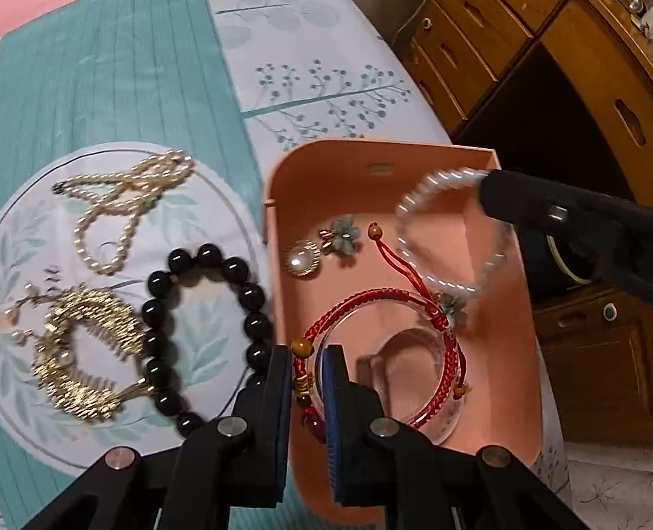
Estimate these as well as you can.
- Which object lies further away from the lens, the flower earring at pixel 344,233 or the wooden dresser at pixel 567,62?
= wooden dresser
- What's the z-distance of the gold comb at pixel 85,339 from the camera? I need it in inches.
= 6.4
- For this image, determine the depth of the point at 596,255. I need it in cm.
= 7.4
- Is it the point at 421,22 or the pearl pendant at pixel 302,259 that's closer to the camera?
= pearl pendant at pixel 302,259
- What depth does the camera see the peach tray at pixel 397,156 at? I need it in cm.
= 18.5
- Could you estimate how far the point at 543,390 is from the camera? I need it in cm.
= 20.5
